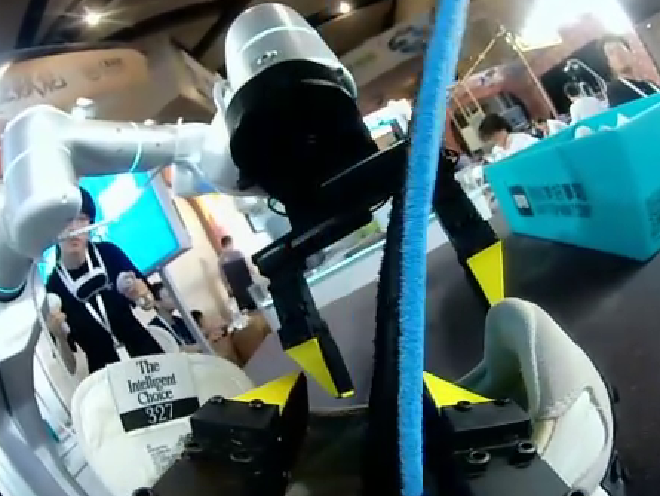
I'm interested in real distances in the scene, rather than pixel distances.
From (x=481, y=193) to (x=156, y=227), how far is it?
150.1cm

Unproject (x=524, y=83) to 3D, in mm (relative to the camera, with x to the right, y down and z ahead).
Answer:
(3725, -3321, 4668)

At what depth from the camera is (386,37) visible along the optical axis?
5.543 meters

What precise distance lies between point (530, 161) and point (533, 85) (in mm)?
6349

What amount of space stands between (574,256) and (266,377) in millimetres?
531

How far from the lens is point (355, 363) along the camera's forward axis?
0.406 meters

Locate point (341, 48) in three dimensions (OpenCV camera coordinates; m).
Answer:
(0.150, -4.283, 5.722)

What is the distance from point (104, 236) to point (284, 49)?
1.571 meters

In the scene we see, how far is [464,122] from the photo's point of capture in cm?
586.2

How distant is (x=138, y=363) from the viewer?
0.363 ft

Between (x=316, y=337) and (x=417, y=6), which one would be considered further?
(x=417, y=6)

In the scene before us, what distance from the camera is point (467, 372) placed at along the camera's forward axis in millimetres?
251

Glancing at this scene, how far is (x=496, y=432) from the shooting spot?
0.201ft

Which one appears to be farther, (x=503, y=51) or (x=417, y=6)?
(x=417, y=6)

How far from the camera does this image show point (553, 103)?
14.434 ft

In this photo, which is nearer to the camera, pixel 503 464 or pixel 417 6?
pixel 503 464

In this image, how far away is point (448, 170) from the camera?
0.160 metres
